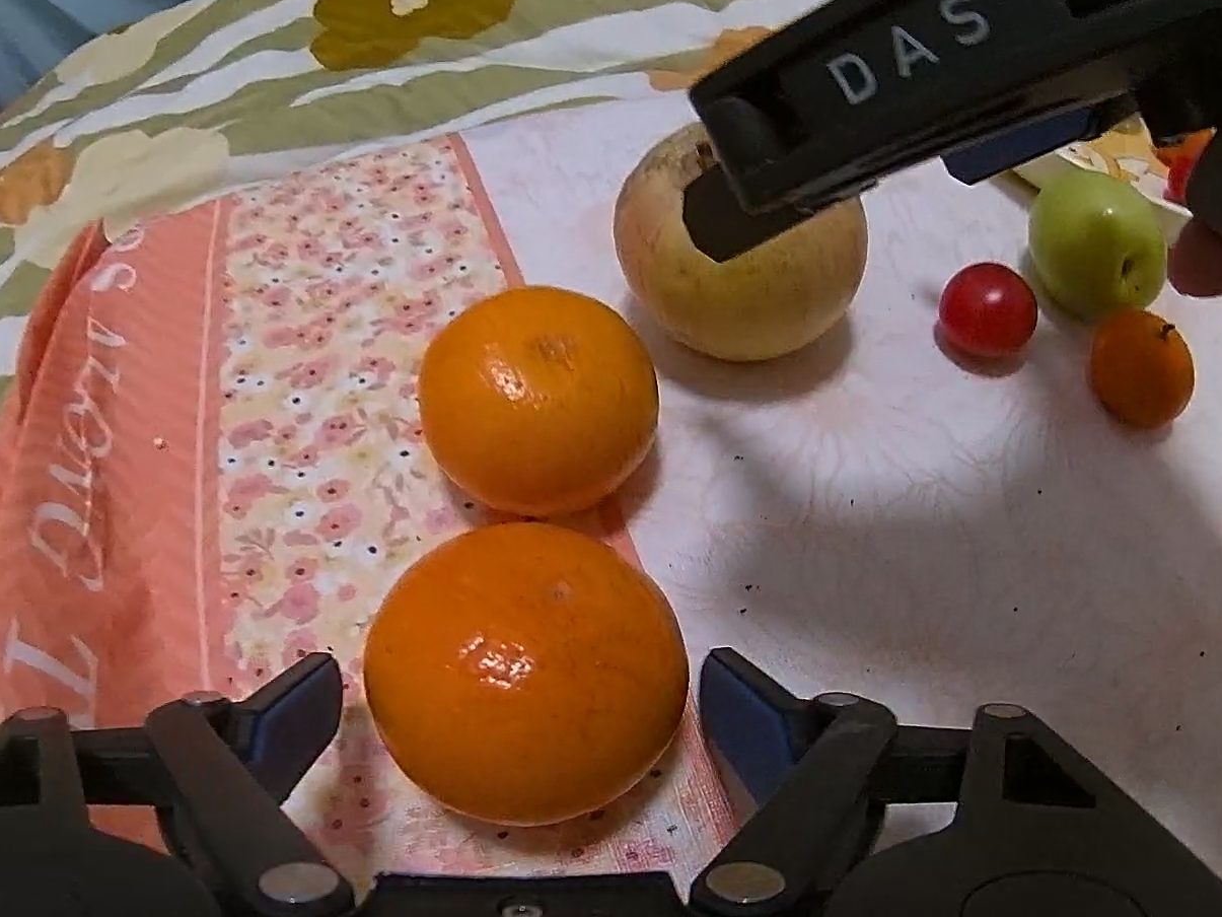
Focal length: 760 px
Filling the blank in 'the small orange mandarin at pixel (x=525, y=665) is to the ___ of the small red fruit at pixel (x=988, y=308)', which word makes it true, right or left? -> Left
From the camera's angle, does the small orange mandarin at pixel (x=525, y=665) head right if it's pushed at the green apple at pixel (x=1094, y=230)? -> Yes
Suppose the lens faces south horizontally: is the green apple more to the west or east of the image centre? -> West
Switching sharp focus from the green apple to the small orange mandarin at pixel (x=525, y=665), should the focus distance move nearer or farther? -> Nearer
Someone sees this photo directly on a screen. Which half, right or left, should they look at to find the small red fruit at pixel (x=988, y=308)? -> Right
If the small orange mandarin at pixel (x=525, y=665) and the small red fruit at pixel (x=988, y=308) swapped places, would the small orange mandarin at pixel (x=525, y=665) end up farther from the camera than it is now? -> Yes
